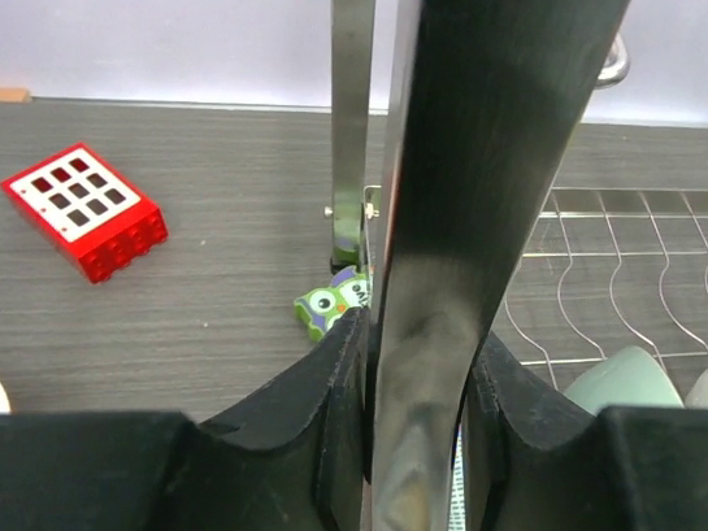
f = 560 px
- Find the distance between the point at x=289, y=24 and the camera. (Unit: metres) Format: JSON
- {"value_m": 0.488}
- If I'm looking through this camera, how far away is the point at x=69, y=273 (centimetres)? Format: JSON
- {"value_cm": 41.9}
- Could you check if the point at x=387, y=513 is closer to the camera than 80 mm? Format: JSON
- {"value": false}
